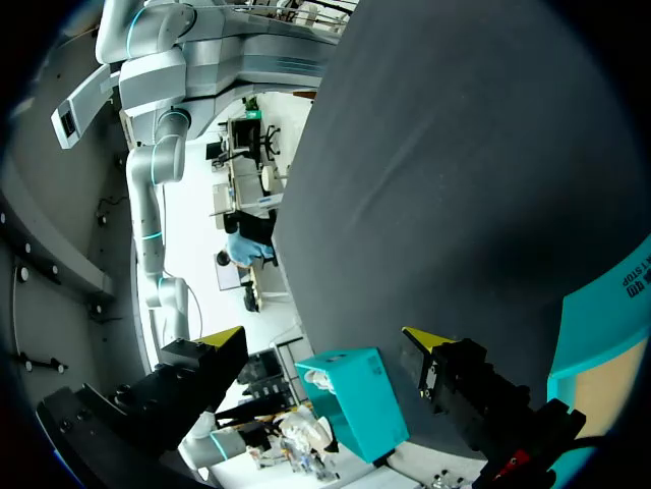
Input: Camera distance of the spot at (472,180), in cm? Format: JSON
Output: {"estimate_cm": 21.7}
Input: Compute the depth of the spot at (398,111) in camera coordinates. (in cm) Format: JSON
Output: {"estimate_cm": 29.1}
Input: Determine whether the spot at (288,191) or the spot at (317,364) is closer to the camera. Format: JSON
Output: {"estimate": "spot at (317,364)"}
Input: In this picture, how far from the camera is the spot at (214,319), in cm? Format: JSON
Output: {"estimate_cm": 279.9}
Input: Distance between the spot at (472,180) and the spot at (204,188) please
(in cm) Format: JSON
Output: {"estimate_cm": 439.9}
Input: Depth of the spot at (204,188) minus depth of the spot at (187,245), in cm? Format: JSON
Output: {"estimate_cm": 53.3}
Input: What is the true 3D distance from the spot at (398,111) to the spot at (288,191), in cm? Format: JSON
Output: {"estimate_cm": 60.1}
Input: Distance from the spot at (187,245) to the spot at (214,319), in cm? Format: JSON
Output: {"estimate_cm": 133.7}
